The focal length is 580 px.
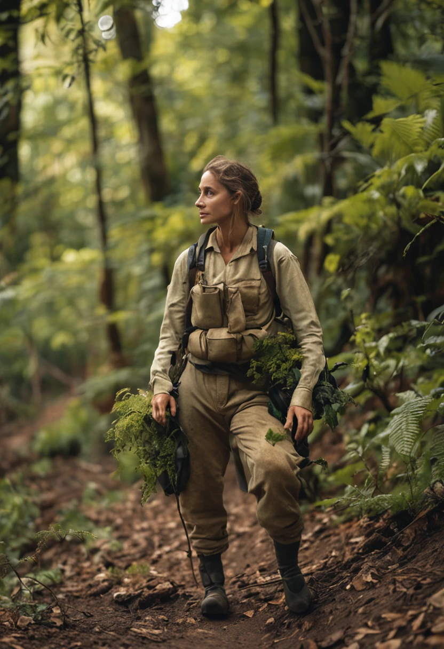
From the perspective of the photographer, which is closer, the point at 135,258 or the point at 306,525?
the point at 306,525

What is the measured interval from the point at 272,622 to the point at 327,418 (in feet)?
4.06

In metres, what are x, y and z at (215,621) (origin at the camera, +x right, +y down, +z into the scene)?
(-0.04, 1.83, 3.58)

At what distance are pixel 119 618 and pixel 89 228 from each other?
1400 cm

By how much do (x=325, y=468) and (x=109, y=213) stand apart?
11378 millimetres

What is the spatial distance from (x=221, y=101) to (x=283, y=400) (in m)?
10.5

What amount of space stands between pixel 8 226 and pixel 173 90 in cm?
361

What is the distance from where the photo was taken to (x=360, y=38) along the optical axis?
6.35 m

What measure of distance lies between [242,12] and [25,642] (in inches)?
391

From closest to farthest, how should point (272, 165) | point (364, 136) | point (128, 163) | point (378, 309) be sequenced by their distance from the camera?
point (364, 136), point (378, 309), point (272, 165), point (128, 163)

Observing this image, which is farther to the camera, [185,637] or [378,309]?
[378,309]

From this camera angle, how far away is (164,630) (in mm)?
3436

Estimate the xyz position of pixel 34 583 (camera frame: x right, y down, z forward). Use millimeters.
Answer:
(-1398, 1931, 4340)

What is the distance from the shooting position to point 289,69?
1118 centimetres

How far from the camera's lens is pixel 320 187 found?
6680 millimetres

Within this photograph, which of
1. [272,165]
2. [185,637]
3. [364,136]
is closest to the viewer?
[185,637]

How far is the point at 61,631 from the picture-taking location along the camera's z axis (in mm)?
3152

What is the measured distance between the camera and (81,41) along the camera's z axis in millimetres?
5586

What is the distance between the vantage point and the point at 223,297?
349 cm

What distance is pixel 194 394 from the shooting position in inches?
144

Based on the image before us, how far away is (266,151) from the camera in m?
7.78

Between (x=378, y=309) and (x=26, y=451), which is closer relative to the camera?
(x=378, y=309)

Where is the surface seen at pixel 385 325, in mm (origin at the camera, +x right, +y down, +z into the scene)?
(1565, 8, 5574)
